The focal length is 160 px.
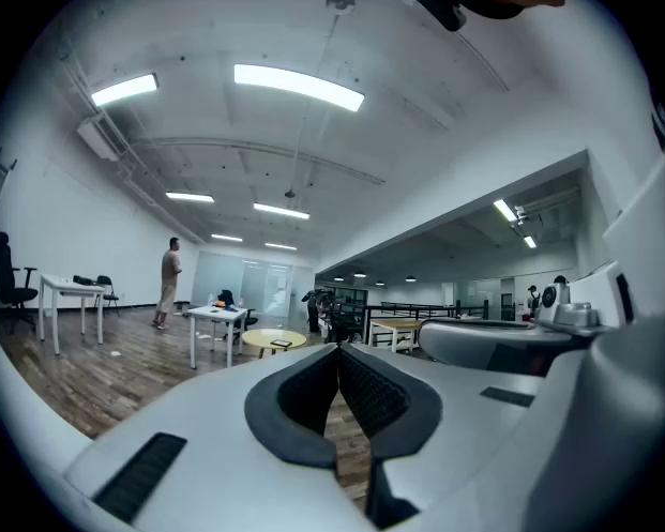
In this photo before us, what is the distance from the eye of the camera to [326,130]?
211.2cm

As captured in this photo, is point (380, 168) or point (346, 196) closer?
point (380, 168)

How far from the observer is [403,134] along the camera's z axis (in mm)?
1988

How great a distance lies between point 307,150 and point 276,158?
870 mm

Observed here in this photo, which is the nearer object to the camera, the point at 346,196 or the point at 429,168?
the point at 429,168

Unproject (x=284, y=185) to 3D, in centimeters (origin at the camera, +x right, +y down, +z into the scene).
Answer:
(-123.5, -204.5, 379.6)

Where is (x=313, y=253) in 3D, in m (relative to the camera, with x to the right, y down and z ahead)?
(-0.746, -0.497, 6.209)

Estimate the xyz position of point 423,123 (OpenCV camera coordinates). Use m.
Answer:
(1.315, -2.094, 1.704)

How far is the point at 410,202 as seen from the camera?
2.146 metres

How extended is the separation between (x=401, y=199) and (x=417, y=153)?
31.66 inches

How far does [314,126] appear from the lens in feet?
6.760

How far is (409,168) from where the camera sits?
221.5 centimetres

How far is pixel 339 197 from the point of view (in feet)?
13.350

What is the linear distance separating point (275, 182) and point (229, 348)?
370.3 cm

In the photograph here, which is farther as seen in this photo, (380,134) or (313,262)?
(313,262)

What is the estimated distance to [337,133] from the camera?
216.3cm

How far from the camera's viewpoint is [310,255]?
20.253 ft

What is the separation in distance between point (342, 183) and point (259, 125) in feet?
7.004

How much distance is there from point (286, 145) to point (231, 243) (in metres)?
4.800

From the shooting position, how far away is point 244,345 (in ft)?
8.325

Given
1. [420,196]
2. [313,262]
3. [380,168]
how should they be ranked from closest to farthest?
[420,196]
[380,168]
[313,262]

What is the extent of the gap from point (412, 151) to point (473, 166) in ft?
4.153

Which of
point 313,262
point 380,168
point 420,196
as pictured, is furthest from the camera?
point 313,262
